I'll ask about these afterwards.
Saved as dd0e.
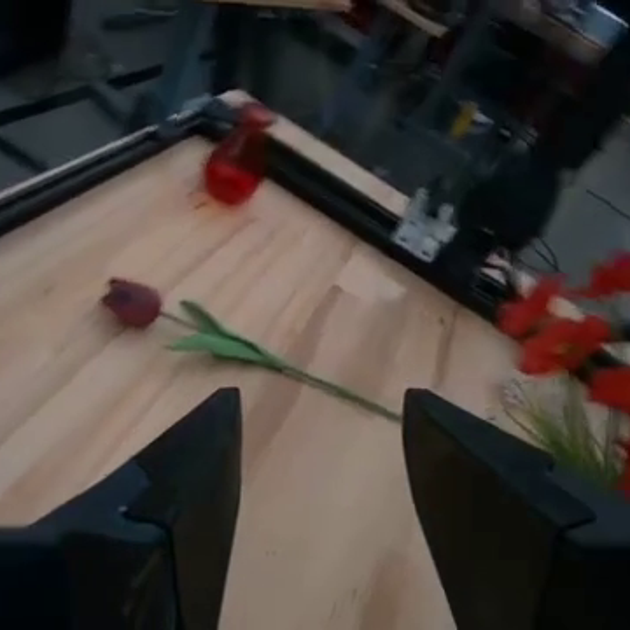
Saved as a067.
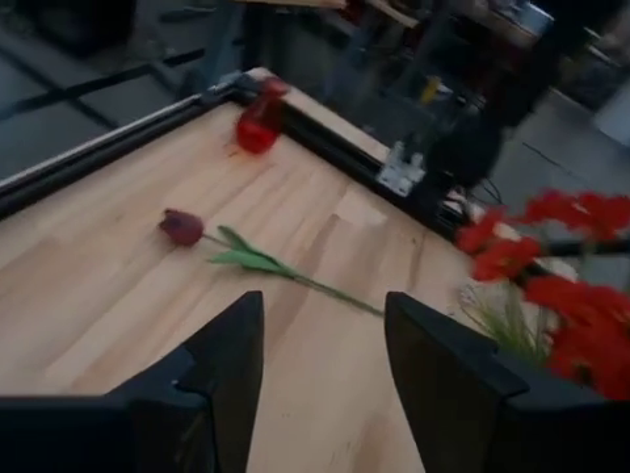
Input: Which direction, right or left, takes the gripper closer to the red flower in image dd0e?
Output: Left
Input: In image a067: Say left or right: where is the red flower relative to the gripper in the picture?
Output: Left
